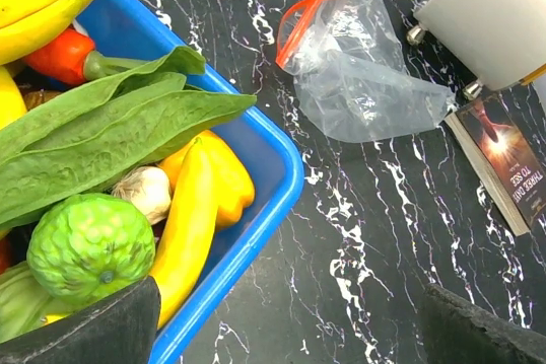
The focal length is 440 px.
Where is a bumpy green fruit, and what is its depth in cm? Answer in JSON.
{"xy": [89, 256], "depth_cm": 25.2}
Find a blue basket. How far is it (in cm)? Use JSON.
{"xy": [128, 32], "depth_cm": 34.6}
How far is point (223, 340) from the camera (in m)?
0.42
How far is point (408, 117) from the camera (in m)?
0.54
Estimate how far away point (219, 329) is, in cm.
42.3
